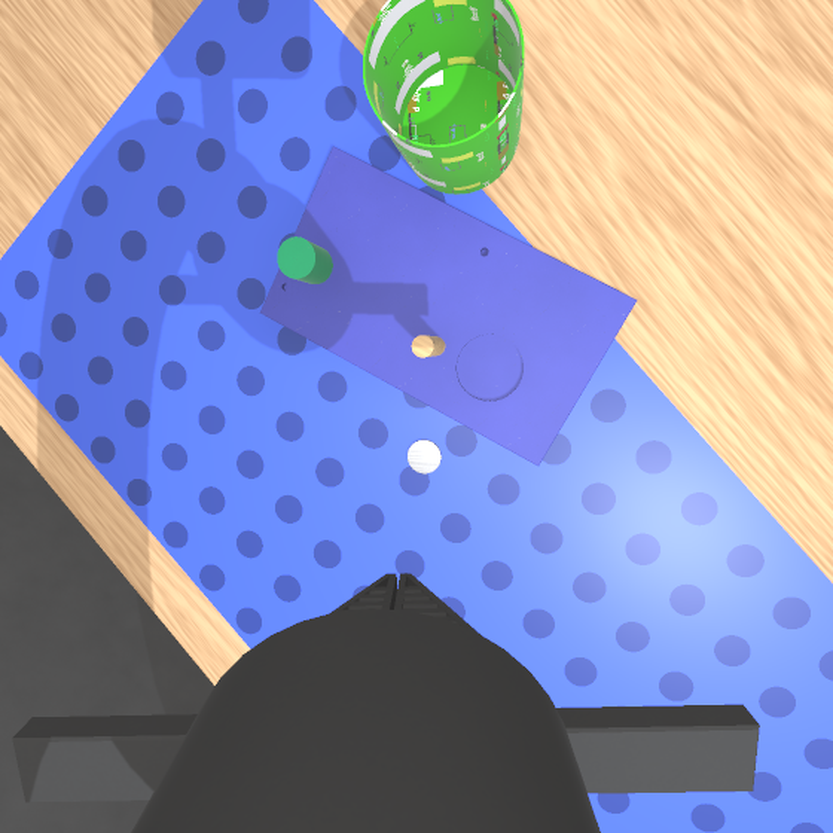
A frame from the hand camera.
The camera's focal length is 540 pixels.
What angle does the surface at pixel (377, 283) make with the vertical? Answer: 90°
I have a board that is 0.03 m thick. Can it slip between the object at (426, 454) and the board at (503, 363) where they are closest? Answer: no
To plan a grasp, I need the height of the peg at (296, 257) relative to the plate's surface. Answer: 0.03 m
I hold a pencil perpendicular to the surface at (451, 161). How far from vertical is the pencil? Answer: 90°
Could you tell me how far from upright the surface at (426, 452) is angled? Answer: 90°
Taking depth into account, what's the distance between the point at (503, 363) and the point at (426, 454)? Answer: 0.08 m
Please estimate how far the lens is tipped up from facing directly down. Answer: 13°
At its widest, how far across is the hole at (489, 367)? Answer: 0.04 m
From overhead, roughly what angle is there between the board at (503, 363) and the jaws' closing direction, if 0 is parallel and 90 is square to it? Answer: 30°
